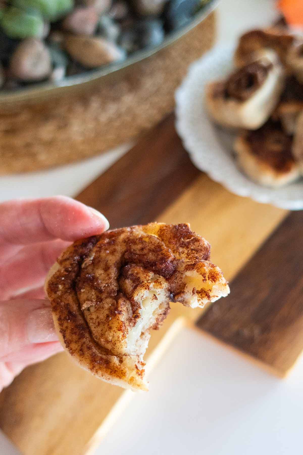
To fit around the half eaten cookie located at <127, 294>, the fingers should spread 3 inches.
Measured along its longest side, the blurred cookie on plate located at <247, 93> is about 2 inches.
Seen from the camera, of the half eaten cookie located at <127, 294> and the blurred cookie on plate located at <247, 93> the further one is the blurred cookie on plate.
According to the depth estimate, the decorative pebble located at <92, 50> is 15 inches from the camera.
